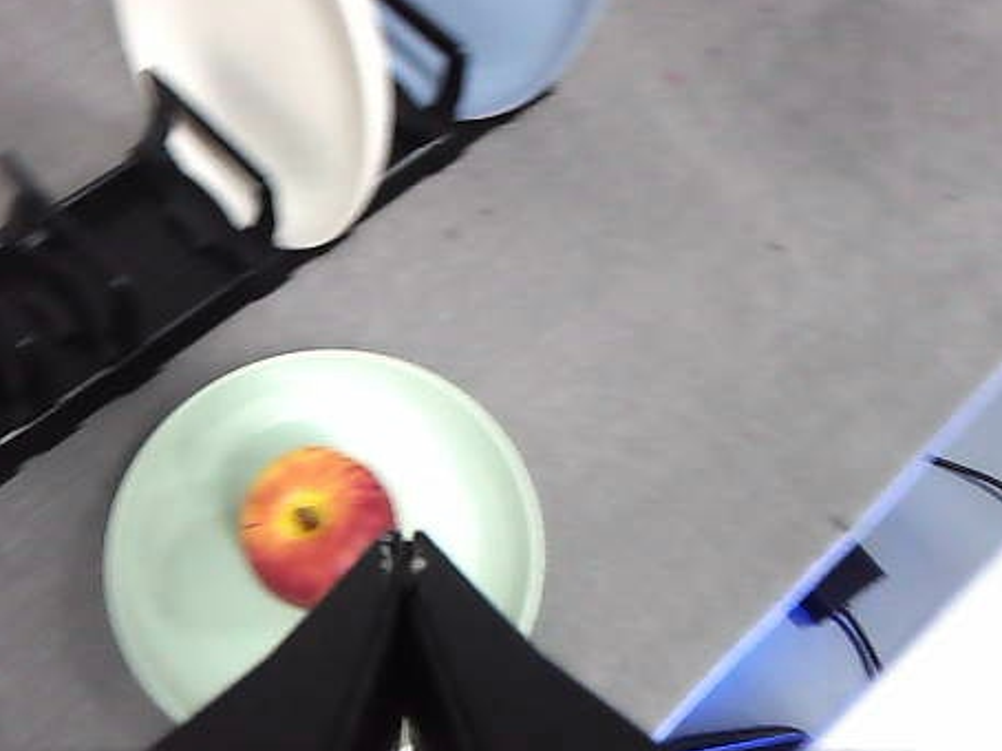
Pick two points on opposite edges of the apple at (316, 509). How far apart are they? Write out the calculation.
Real size ~ 6.3 cm
Opposite edges: (256, 568), (361, 466)
Apparent size = sqrt((361 - 256)**2 + (568 - 466)**2) = 146 px
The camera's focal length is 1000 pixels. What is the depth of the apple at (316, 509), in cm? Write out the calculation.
Depth = focal length * real size / apparent size = 1000 * 6.3 / 146 = 43.2 cm
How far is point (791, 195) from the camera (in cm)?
59.2
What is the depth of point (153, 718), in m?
0.457
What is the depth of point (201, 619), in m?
0.473
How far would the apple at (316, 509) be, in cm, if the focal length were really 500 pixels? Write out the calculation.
Depth = focal length * real size / apparent size = 500 * 6.3 / 146 = 21.6 cm
